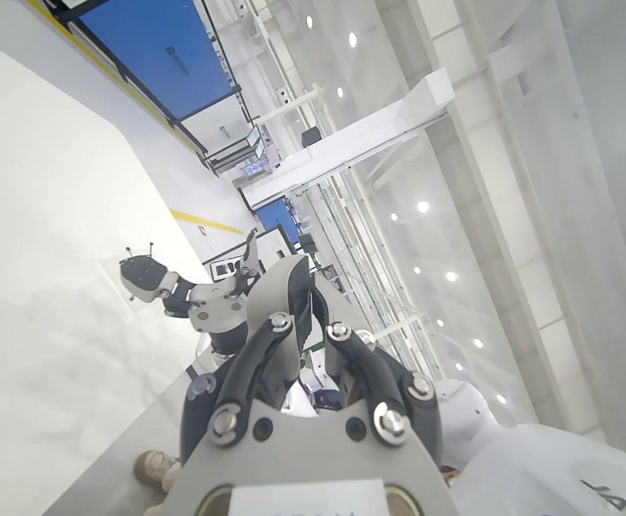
Prompt: Distance, pixel 486,133 to pixel 231,110?
(A) 2.96 meters (B) 1.40 meters
Response: A

Prompt: Distance, pixel 61,187 to pixel 328,147?
(A) 6.44 meters (B) 2.94 meters
Response: B

Prompt: Distance, pixel 286,140 to pixel 89,459?
(A) 2.50 meters (B) 5.10 meters
Response: B

